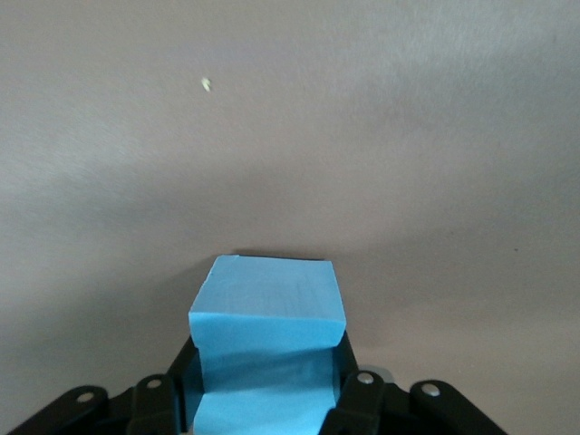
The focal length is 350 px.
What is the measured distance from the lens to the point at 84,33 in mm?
167

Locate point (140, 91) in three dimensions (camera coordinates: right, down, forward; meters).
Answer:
(-0.076, -0.063, 0.174)

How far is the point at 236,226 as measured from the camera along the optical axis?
0.19 m

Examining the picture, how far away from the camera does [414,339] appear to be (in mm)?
211

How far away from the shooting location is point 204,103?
0.18 meters

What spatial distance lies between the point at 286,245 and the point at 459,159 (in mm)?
103

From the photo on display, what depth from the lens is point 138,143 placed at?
180 mm

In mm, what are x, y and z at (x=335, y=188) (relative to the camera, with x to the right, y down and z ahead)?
(23, -17, 188)

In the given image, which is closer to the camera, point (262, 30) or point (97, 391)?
point (97, 391)

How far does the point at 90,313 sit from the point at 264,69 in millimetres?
170

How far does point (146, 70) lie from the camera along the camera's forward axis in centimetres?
17.2

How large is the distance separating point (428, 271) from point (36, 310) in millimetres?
230

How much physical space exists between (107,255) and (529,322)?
0.819 ft

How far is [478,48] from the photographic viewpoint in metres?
0.17

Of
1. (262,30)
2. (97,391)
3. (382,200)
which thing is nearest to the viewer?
(97,391)

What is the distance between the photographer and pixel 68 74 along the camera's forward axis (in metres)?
0.17

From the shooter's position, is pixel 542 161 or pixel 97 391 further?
pixel 542 161

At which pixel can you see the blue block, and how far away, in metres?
(265, 334), 0.136 metres
